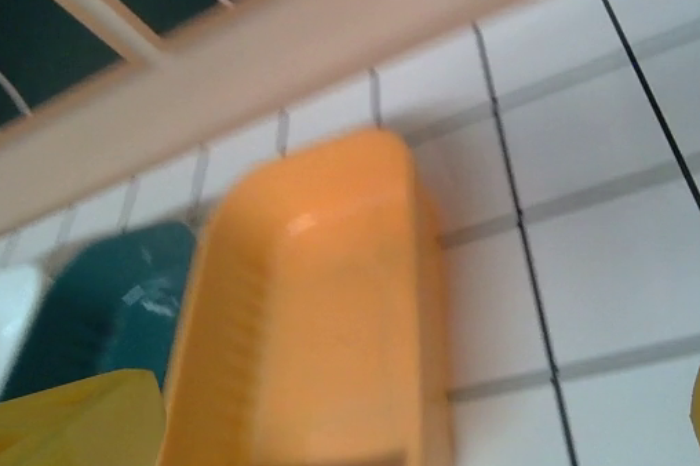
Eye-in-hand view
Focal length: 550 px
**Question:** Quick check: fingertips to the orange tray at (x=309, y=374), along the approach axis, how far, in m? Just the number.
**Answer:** 0.196

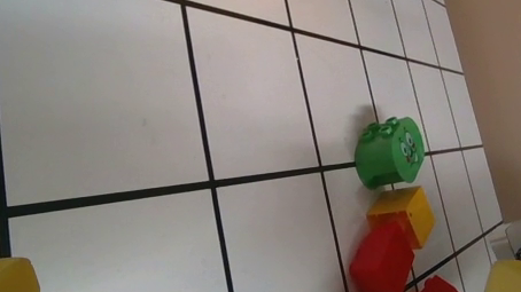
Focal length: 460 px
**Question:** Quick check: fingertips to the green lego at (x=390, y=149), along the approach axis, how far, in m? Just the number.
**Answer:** 0.212

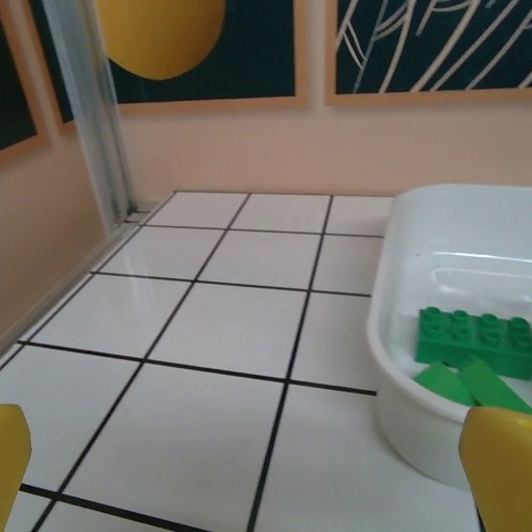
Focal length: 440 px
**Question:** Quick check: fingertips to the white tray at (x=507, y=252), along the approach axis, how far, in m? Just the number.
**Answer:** 0.247

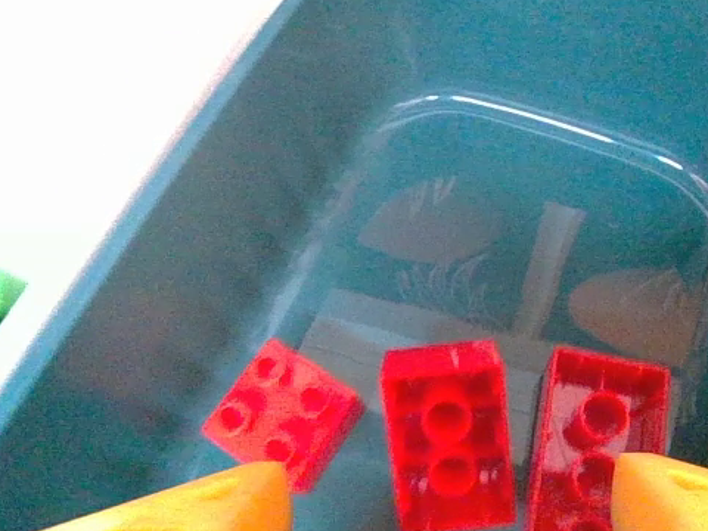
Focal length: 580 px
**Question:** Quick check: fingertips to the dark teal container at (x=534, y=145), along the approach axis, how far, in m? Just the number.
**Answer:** 0.145

